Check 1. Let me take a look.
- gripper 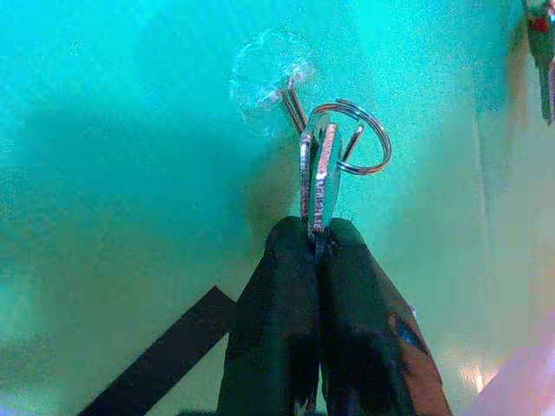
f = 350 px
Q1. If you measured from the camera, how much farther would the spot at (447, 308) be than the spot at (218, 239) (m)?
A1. 0.071 m

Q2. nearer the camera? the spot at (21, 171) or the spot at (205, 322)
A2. The spot at (21, 171)

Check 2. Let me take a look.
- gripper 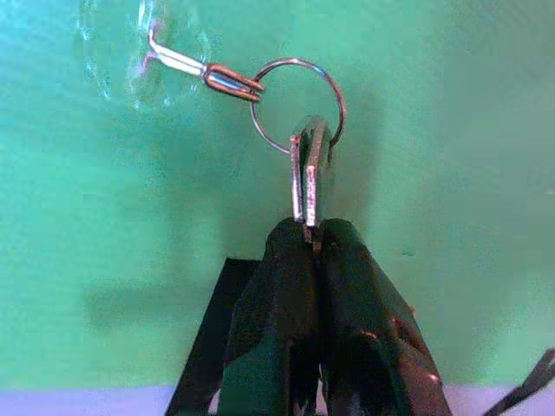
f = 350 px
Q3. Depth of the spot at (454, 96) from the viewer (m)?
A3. 0.106 m

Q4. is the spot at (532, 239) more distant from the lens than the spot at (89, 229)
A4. Yes

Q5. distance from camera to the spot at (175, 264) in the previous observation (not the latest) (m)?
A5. 0.091 m

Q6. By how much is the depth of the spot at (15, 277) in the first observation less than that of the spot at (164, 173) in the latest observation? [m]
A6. 0.023 m

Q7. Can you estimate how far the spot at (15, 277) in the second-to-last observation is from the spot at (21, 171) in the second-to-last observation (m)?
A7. 0.023 m

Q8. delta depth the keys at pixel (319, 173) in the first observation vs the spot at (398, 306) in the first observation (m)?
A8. 0.020 m

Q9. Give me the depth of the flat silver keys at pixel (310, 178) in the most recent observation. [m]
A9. 0.079 m

